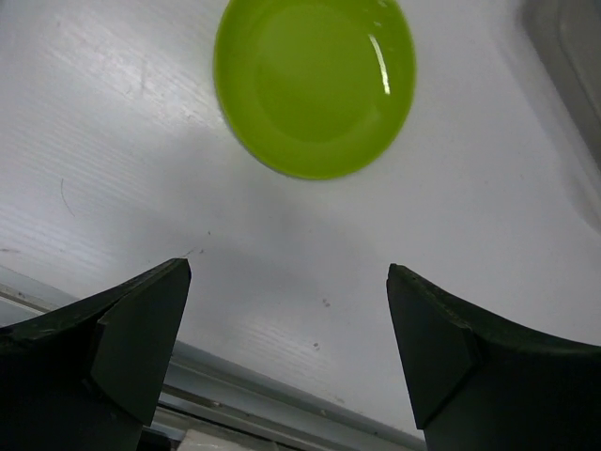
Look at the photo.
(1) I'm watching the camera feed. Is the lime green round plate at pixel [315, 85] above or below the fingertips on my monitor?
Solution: Above
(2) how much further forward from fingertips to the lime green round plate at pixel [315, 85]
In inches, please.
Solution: 6.9 in
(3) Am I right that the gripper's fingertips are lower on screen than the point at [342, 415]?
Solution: No
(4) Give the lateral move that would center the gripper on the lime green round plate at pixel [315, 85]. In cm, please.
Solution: Right 1.5 cm
